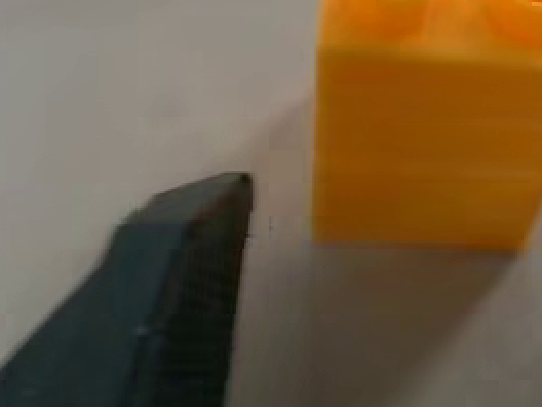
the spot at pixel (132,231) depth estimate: 0.078 meters
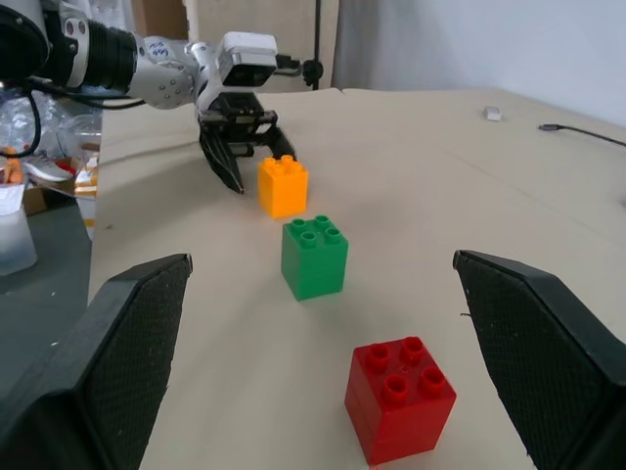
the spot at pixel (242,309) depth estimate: 0.230 meters
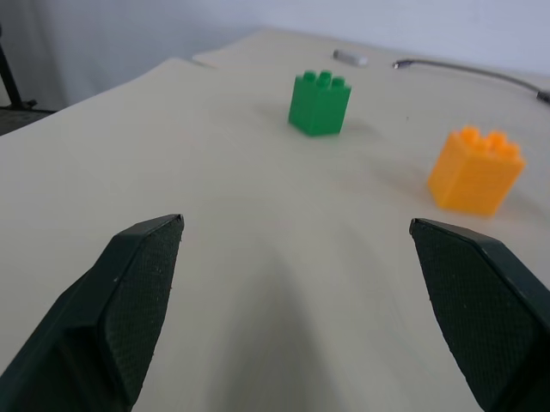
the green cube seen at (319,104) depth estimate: 0.268 meters
